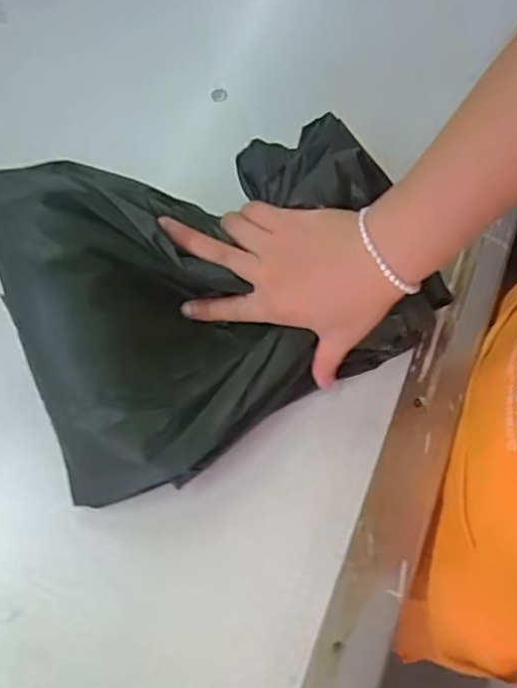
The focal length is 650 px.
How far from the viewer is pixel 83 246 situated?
1.288ft

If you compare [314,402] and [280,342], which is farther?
[314,402]

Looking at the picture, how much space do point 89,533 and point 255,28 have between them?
952 mm

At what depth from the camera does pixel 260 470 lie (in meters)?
0.479

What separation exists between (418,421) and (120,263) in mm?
254

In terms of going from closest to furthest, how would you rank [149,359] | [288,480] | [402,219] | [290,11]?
[402,219] → [149,359] → [288,480] → [290,11]

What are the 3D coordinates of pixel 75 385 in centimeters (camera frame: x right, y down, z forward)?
(-11.3, 2.5, 40.1)

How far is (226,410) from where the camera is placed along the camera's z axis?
16.86 inches

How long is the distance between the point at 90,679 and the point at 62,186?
318 mm

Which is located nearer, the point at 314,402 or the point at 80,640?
the point at 80,640

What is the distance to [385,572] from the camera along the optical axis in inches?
18.39

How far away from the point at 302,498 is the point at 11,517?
207 mm

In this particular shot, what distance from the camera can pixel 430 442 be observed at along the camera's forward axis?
0.495 metres

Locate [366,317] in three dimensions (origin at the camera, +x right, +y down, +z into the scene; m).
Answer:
(0.070, -0.017, 0.429)

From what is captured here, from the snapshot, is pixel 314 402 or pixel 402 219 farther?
pixel 314 402

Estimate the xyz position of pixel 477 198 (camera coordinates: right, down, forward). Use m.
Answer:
(0.118, -0.079, 0.355)

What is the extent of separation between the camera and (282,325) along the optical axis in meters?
0.442

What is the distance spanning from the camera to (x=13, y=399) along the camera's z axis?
483 mm

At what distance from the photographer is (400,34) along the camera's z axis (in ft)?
3.861

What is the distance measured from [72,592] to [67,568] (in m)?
0.016

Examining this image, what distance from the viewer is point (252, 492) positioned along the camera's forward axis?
0.474 metres

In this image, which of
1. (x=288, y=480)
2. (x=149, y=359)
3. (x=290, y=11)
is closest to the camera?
(x=149, y=359)

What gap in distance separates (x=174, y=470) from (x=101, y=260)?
0.143m
